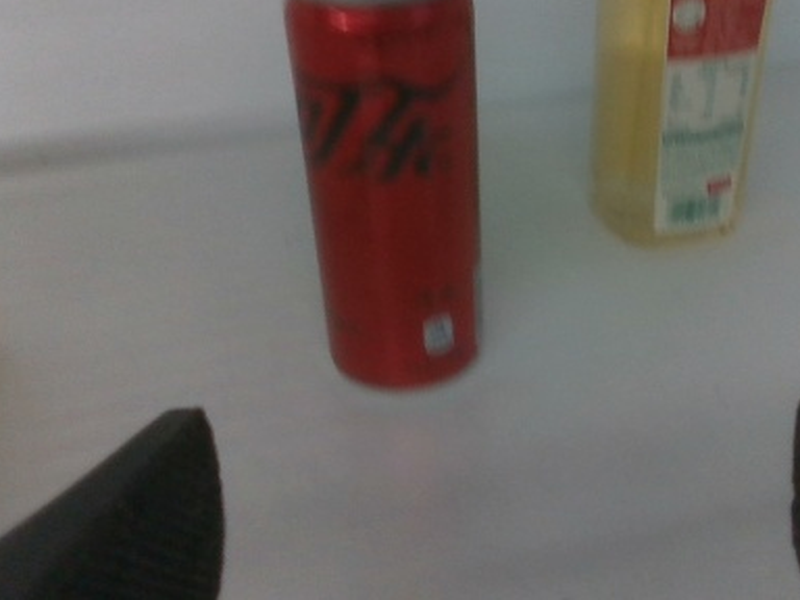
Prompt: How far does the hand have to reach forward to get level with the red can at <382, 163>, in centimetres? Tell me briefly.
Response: The gripper's remaining advance to be level with the red can at <382, 163> is 17.1 centimetres.

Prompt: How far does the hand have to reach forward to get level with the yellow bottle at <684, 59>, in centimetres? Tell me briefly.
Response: The gripper's remaining advance to be level with the yellow bottle at <684, 59> is 27.2 centimetres.

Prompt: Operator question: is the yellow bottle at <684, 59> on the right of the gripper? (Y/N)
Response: Y.

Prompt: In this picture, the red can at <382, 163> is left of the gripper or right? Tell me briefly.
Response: With the gripper as reference, the red can at <382, 163> sits to the left.

